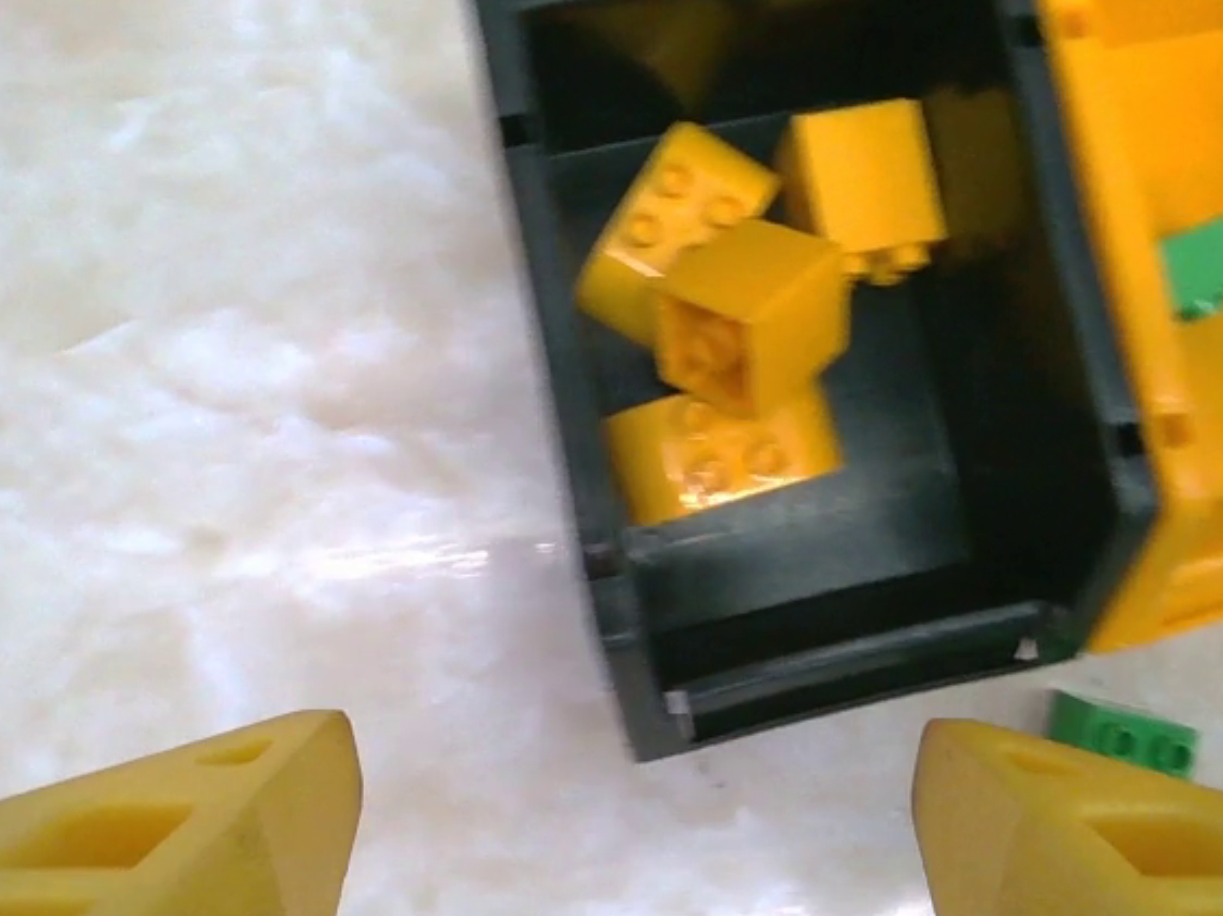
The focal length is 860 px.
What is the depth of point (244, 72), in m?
0.25
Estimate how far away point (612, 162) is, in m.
0.25
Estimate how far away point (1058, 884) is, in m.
0.06
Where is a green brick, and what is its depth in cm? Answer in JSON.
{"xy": [1110, 732], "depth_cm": 23.1}
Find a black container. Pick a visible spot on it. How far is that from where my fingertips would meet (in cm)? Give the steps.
Where the fingertips would meet: at (637, 759), depth ≈ 9.4 cm
Black container: at (980, 525), depth ≈ 24.0 cm
Ahead = object depth - fingertip depth = 24.0 - 9.4 = 14.6 cm
Right of the fingertips ≈ 9.8 cm
Down from the fingertips ≈ -1.2 cm
Straight-line distance = sqrt(ahead^2 + right^2 + down^2) = sqrt(14.6^2 + 9.8^2 + (-1.2)^2) = 17.6 cm
